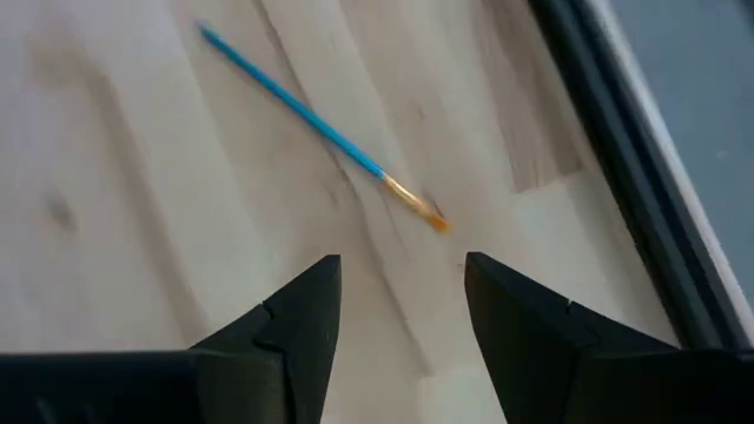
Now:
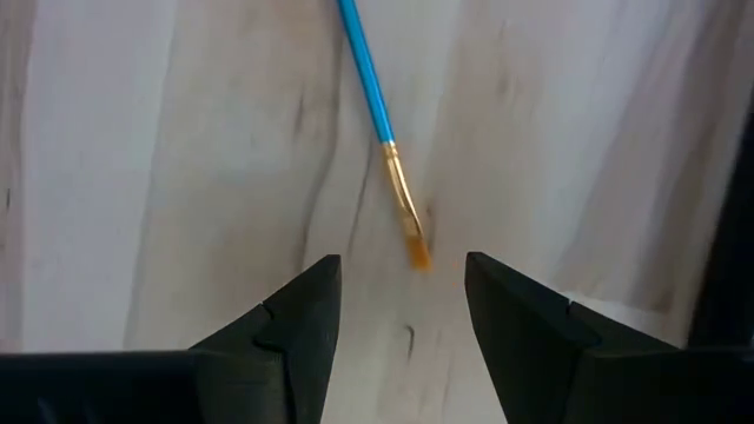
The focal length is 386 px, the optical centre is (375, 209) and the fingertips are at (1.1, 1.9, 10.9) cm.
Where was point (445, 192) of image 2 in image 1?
[429, 181]
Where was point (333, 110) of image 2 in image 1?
[346, 181]
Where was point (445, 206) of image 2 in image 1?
[435, 189]
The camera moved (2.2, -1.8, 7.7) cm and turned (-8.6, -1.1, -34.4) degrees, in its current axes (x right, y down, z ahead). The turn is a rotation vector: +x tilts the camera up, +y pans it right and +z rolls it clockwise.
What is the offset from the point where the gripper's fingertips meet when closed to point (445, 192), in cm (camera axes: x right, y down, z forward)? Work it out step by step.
Same point in image 1: (429, 181)
Lens distortion: small
Corrected for the turn = (429, 181) rotated by (8.6, 1.1, 34.4) degrees = (461, 164)
Shift in y = 164 - 192 = -28 px
Pixels from centre = 164 - 209 = -45 px
Depth = (focal length · move down - pixels from centre · move ahead) / shift = (386 · (-1.8) - (-45) · 7.7) / (-28) = (-694.8 - (-346.5)) / (-28) = -348.3 / (-28) = 12.4 cm
Right of the camera = (x - centre x) · depth / focal length = (445 - 375) · 12.4 / 386 = 2.2 cm
Down from the camera = (y - centre y) · depth / focal length = (192 - 209) · 12.4 / 386 = -0.5 cm
Offset = (right, down, depth) - fingertips = (2.2, -0.5, 12.4) - (1.1, 1.9, 10.9) = (1.1, -2.4, 1.5) cm
If I closed now, would that point be between the fingertips? no
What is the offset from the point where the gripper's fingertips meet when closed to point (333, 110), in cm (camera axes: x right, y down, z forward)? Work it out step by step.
Same point in image 1: (346, 181)
Lens distortion: small
Corrected for the turn = (346, 181) rotated by (8.6, 1.1, 34.4) degrees = (391, 115)
Shift in x = 391 - 333 = 58 px
Pixels from centre = 391 - 375 = 16 px
Depth = (focal length · move right - pixels from centre · move ahead) / shift = (386 · 2.2 - 16 · 7.7) / 58 = (849.2 - 123.2) / 58 = 726 / 58 = 12.5 cm
Right of the camera = (x - centre x) · depth / focal length = (333 - 375) · 12.5 / 386 = -1.4 cm
Down from the camera = (y - centre y) · depth / focal length = (110 - 209) · 12.5 / 386 = -3.2 cm
Offset = (right, down, depth) - fingertips = (-1.4, -3.2, 12.5) - (1.1, 1.9, 10.9) = (-2.5, -5.1, 1.6) cm
If I closed now, would that point be between the fingertips? no
